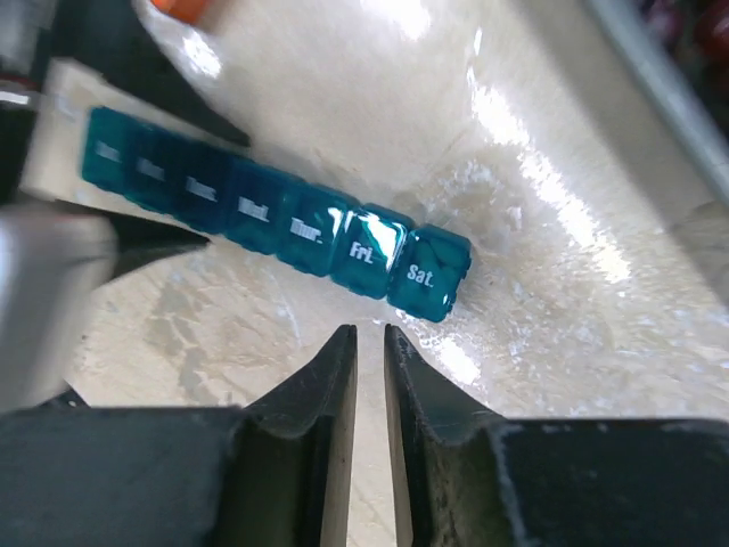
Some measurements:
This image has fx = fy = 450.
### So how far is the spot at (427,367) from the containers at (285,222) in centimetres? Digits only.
12.8

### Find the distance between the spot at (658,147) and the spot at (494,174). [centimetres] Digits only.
6.8

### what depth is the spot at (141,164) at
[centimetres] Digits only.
22.0

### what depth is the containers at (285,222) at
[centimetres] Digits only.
21.0

